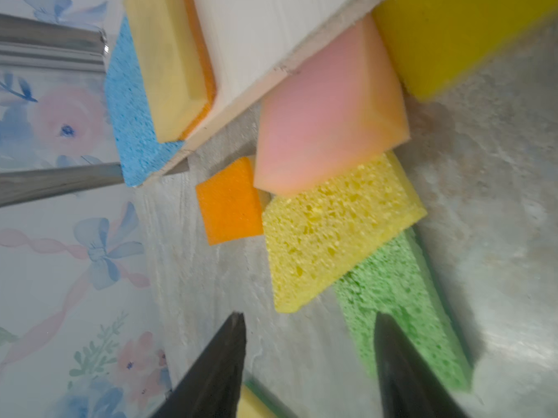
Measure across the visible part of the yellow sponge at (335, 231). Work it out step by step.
Physical size ≈ 5.7 cm
Opposite edges: (305, 191), (358, 263)
Size in pixels = √((358 - 305)² + (263 - 191)²) = 89 px
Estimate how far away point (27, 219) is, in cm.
52.8
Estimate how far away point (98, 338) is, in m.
0.571
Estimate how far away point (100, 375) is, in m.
0.564
